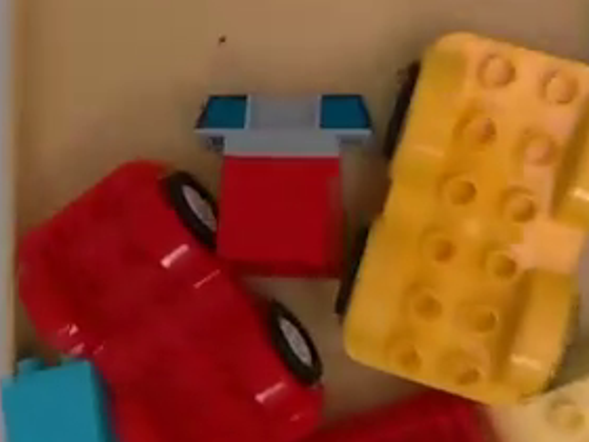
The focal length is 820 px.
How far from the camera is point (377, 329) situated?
0.764 ft

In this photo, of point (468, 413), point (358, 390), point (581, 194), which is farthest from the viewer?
point (358, 390)

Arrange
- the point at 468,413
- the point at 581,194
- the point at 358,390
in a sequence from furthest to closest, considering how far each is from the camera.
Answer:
1. the point at 358,390
2. the point at 468,413
3. the point at 581,194

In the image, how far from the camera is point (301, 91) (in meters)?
0.253

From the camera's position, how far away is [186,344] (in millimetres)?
245

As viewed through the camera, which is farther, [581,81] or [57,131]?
[57,131]

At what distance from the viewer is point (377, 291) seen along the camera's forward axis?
0.232m

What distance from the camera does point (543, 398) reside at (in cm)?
24.2

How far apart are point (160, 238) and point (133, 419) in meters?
0.060

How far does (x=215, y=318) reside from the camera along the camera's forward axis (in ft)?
0.794

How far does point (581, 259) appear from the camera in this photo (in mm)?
253

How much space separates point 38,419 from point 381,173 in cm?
13.4

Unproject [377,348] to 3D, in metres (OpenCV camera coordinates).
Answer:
(0.023, 0.035, 0.235)

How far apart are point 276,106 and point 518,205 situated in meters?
0.075

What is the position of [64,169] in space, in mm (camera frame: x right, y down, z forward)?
(-77, -17, 269)

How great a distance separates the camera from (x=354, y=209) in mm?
257

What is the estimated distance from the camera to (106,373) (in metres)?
0.256

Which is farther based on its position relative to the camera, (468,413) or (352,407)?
(352,407)

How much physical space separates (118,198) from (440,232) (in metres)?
0.094

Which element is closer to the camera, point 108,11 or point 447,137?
point 447,137

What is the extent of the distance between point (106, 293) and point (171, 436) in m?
0.049

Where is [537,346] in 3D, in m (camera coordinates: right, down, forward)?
(0.064, 0.033, 0.225)

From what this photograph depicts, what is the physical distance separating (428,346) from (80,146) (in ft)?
0.417
